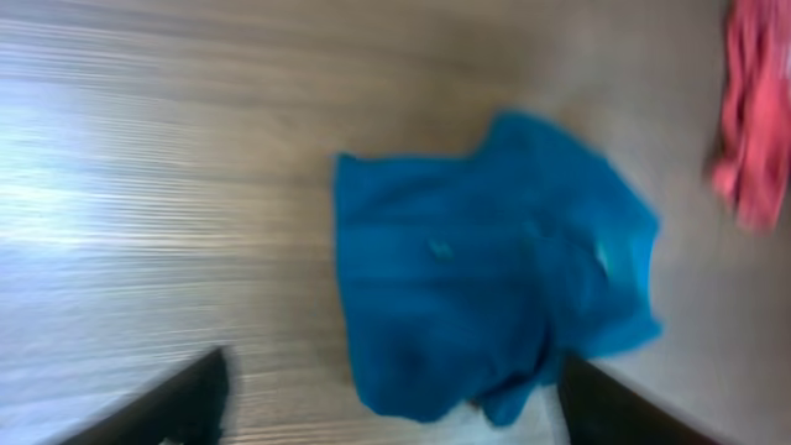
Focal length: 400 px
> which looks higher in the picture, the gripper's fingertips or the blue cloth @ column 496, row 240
The blue cloth @ column 496, row 240.
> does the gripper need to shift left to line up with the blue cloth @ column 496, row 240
No.
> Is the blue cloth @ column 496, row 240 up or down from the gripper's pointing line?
Down.
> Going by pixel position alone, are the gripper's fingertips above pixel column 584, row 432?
Yes.
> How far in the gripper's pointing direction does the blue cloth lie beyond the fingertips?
21.5 cm.
